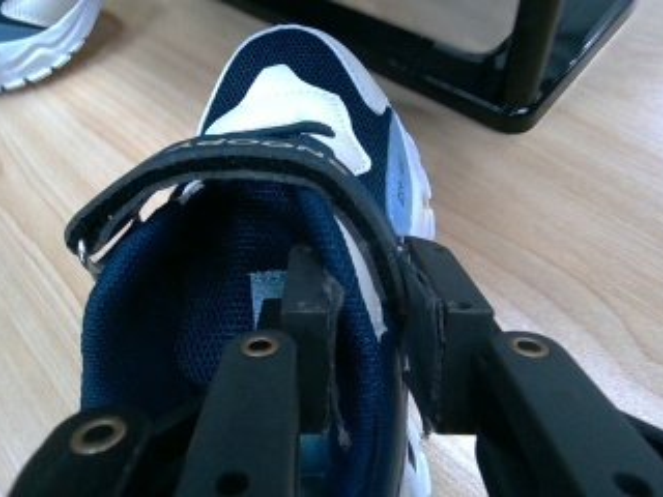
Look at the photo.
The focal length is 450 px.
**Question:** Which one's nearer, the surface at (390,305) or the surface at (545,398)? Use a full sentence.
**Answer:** Of the surface at (390,305) and the surface at (545,398), nearest the camera position is the surface at (545,398).

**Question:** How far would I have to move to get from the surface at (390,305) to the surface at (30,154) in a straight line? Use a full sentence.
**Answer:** As the crow flies, the surface at (390,305) to the surface at (30,154) is 0.27m.

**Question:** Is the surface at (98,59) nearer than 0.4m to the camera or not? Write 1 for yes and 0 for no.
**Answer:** 1

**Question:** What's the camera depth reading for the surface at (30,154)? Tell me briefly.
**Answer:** The surface at (30,154) lies at roughly 0.27m from the camera.

